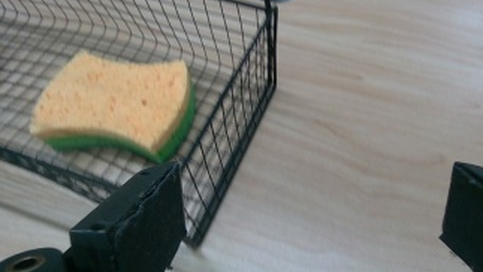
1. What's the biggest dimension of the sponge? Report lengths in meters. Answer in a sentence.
I make the sponge about 0.105 meters.
